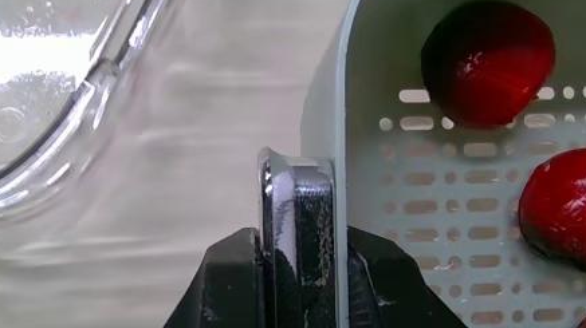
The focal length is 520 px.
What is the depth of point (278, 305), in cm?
7.4
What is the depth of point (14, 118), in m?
0.148
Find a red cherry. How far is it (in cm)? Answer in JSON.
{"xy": [488, 55], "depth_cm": 11.6}
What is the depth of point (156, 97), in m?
0.153
